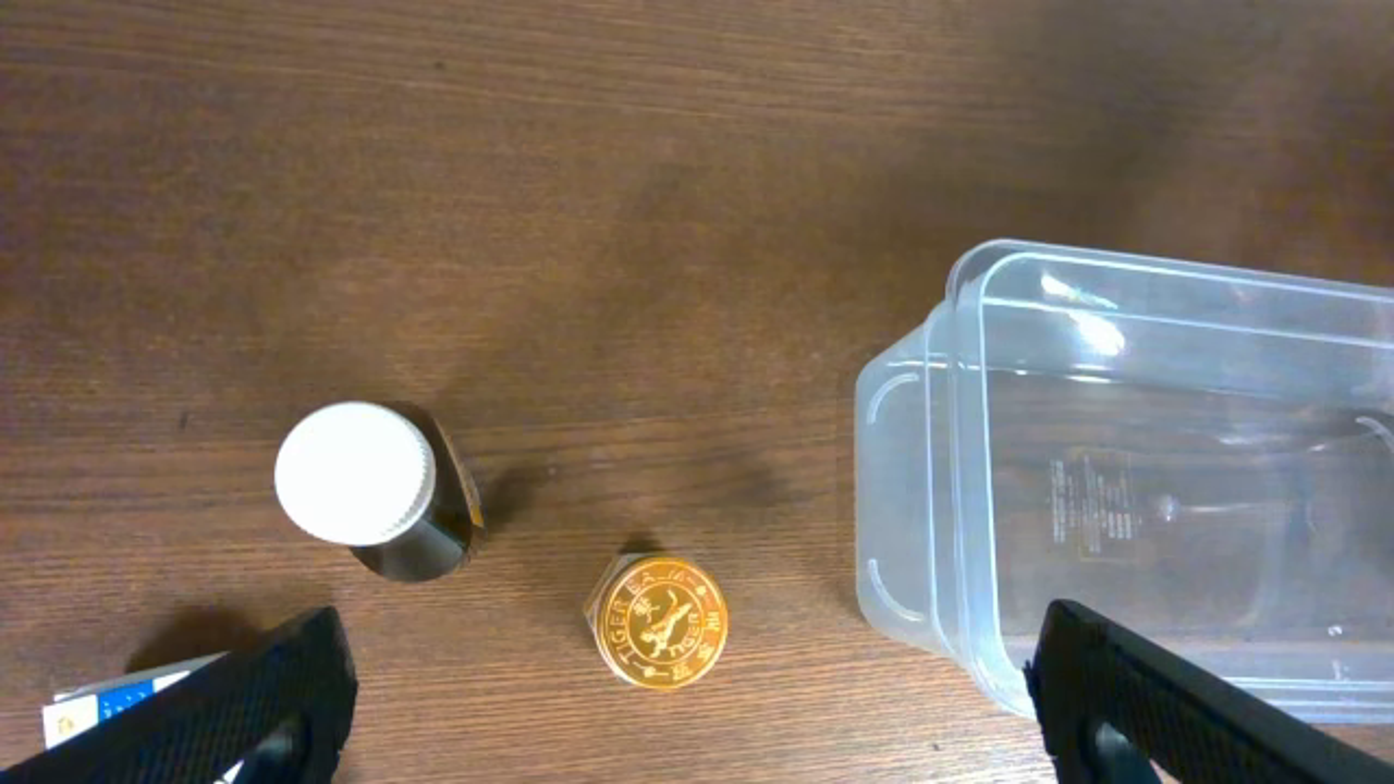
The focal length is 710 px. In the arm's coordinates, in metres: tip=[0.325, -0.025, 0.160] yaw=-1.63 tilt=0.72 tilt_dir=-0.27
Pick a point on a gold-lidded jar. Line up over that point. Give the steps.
Gold-lidded jar: pixel (665, 621)
Where the gripper would land: (619, 603)
Gap right in the image ≈ 0.014 m
Gap up in the image ≈ -0.005 m
Image right, in the arm's axes = (cos(yaw), sin(yaw)) = (cos(-1.63), sin(-1.63)) = (-0.059, -0.998)
Image up, in the arm's axes = (-sin(yaw), cos(yaw)) = (0.998, -0.059)
Move = gap right * image right + gap up * image up = 0.014 * (-0.059, -0.998) + (-0.005) * (0.998, -0.059) = (-0.006, -0.014) m
Target = tip + move = (0.325, -0.025) + (-0.006, -0.014) = (0.319, -0.039) m
Distance to move = sqrt((-0.006)^2 + (-0.014)^2) = 0.015 m
Lined up before moving (within 0.02 m)? 0.015 < 0.02, so yes
